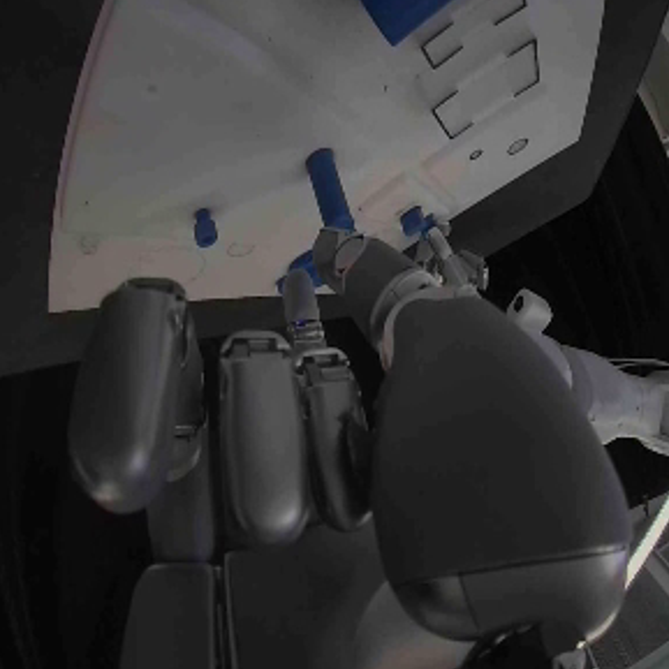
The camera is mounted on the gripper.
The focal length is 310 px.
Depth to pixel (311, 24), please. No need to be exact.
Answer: Around 107 millimetres.
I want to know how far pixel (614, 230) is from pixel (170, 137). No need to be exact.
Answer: Around 1606 millimetres.
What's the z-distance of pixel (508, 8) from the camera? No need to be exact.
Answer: Around 101 millimetres.
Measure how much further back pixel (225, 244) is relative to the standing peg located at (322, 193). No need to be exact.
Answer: Around 69 millimetres.
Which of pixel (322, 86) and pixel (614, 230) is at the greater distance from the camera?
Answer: Pixel (614, 230).
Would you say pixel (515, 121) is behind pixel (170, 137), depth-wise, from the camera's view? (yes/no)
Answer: Yes.
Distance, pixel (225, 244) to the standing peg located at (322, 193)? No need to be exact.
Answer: Around 105 millimetres.
